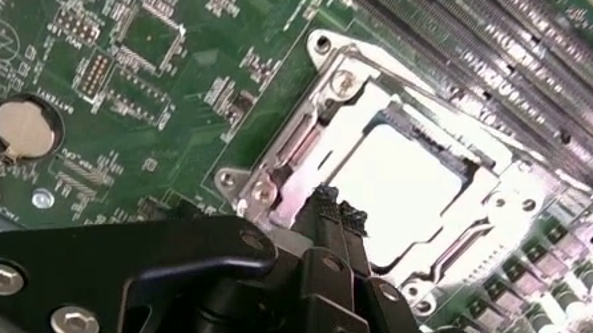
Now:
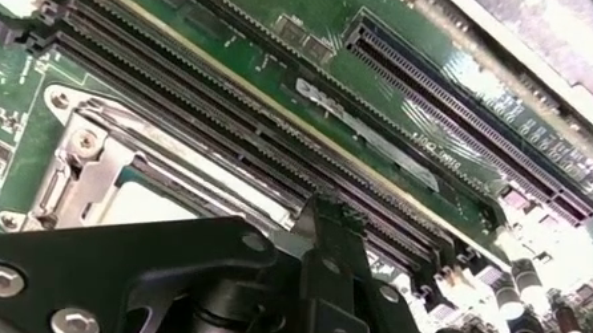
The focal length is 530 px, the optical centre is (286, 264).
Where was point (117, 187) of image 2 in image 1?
[364, 134]
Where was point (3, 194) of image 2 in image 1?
[228, 150]
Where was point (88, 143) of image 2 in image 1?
[346, 86]
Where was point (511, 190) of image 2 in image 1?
out of view
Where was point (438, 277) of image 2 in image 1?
out of view
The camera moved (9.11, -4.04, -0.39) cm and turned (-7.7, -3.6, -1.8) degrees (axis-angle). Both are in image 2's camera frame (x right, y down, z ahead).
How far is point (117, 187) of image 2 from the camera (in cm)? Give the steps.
Same point in image 1: (364, 134)
Lens distortion: small
Without the rotation = (364, 134) rotated by (7.7, 3.6, 1.8) degrees = (408, 57)
Parallax in x = 408 − 117 = 291 px
Pixels from centre = 408 − 286 = 122 px
Depth = (focal length × move right − pixels from centre × move ahead) / parallax = (530 × 9.11 − 122 × (-0.39)) / 291 = (4828.3 − (-47.58)) / 291 = 4875.88 / 291 = 16.8 cm
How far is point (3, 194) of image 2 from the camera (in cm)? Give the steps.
Same point in image 1: (228, 150)
Lens distortion: small
Without the rotation = (228, 150) rotated by (7.7, 3.6, 1.8) degrees = (265, 72)
Parallax in x = 265 − 3 = 262 px
Pixels from centre = 265 − 286 = -21 px
Depth = (focal length × move right − pixels from centre × move ahead) / parallax = (530 × 9.11 − (-21) × (-0.39)) / 262 = (4828.3 − 8.19) / 262 = 4820.11 / 262 = 18.4 cm
